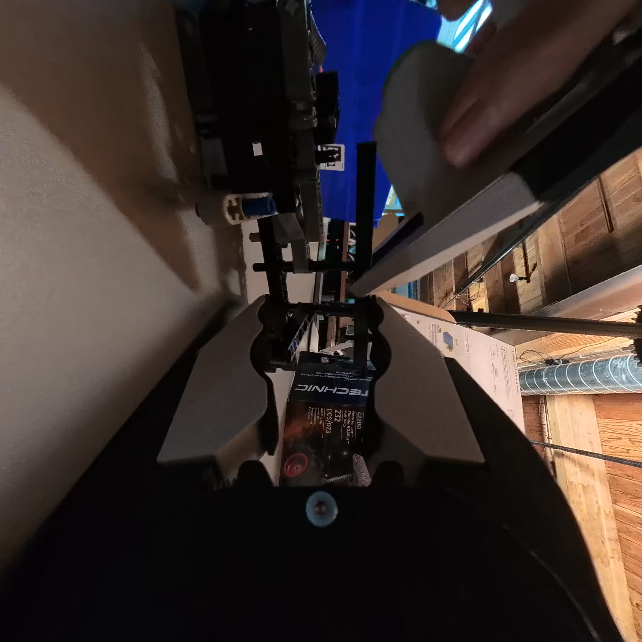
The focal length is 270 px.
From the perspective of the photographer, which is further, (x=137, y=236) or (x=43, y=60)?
(x=137, y=236)

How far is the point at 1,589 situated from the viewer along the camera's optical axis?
45mm

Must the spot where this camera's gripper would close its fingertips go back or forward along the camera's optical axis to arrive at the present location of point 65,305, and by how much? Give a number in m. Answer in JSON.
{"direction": "back", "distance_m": 0.101}

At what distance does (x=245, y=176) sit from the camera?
0.10 meters

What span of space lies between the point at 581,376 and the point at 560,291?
64.09 inches

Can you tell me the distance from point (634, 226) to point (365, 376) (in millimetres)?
3787

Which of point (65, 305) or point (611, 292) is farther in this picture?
point (611, 292)

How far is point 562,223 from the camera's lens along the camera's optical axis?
11.146 ft

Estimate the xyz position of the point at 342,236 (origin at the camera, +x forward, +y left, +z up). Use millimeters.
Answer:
(2057, -165, 645)

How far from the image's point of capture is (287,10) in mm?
73

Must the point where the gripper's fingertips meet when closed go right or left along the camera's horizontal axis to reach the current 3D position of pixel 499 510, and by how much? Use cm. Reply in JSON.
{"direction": "right", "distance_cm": 3.5}

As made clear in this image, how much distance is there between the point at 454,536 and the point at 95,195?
0.10 metres

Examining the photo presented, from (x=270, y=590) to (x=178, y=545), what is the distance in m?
0.02

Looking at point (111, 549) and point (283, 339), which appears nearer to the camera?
point (111, 549)

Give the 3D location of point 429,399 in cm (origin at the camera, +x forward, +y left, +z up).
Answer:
(7.6, -3.1, -2.2)

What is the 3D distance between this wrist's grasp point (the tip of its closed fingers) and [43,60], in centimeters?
12.1

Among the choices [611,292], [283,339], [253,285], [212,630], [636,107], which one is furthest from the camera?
[611,292]

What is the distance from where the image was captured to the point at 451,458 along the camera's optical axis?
2.43 inches

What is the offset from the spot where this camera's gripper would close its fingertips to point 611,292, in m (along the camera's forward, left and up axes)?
(1.554, -1.842, 0.167)

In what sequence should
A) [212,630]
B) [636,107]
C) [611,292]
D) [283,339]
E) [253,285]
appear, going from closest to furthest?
[212,630] < [636,107] < [283,339] < [253,285] < [611,292]

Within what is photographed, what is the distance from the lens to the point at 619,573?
236.7cm

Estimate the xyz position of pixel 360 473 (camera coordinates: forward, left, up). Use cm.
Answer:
(28.0, -4.2, -15.9)

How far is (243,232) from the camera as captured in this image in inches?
5.50

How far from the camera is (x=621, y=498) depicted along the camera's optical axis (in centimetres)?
244.1

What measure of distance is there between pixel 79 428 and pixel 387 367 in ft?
0.26

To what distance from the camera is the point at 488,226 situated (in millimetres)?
81

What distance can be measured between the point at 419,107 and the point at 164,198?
80 millimetres
